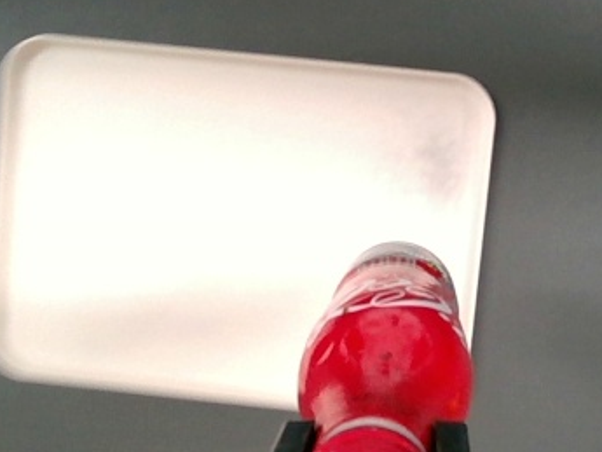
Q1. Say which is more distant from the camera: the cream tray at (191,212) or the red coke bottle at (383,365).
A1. cream tray

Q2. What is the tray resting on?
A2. The tray is on a dark grey surface.

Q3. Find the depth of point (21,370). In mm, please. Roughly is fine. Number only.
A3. 574

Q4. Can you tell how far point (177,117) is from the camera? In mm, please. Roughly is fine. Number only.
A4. 542

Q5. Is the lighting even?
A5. No, the middle of the photo is overexposed while the edges are darker.

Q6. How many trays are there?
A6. One tray

